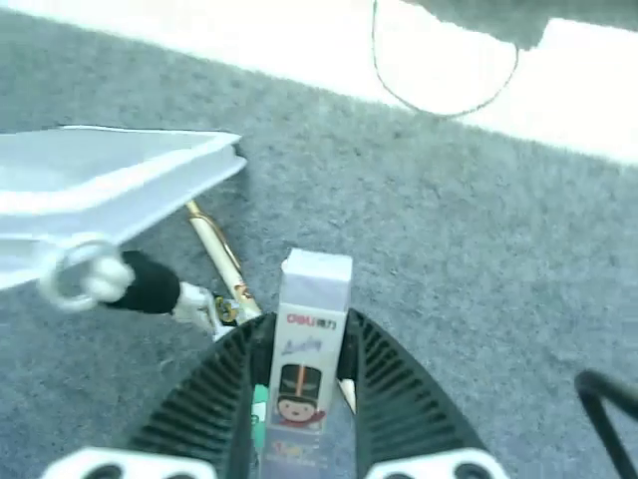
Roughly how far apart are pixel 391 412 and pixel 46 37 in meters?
0.363

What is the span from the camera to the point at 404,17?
0.983 ft

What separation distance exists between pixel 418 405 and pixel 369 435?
0.043ft

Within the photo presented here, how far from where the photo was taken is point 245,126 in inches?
11.94

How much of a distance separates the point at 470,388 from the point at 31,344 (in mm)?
289

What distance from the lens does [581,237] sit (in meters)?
0.280

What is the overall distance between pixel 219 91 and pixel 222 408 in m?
0.262

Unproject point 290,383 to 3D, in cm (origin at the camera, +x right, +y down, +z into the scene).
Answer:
(-1.1, 3.8, 12.0)

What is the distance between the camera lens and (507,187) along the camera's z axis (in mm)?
286

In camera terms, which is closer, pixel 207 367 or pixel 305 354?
pixel 207 367

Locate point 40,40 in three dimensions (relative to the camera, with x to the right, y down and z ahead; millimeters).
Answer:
(-208, -143, 321)

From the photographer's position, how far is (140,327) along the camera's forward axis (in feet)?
0.976

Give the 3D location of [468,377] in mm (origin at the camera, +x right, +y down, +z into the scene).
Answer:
(84, 84, 276)

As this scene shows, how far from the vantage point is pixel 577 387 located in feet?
0.891

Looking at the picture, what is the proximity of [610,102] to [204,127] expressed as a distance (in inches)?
10.39

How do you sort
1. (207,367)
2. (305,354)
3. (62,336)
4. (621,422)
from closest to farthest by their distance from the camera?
(207,367) → (305,354) → (621,422) → (62,336)

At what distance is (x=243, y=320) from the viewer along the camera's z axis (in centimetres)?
28.3

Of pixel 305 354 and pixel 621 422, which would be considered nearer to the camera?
pixel 305 354

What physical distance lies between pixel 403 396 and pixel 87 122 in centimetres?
30.8

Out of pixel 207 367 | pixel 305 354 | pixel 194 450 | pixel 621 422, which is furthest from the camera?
pixel 621 422

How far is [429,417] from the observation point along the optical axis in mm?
87

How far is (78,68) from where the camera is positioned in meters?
0.317

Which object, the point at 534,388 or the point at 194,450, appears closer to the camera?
the point at 194,450
